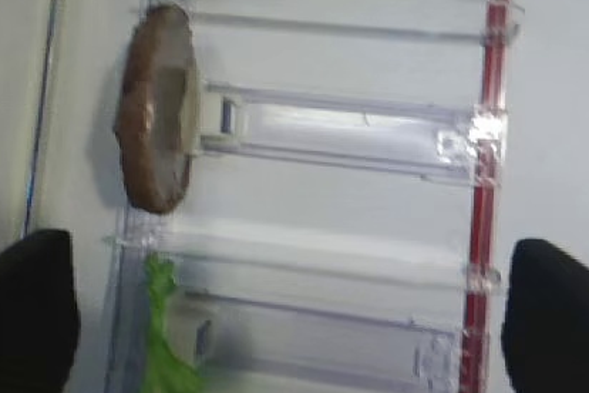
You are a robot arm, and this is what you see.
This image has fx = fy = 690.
The distance from the fingertips to the red strip is 25.3 cm.
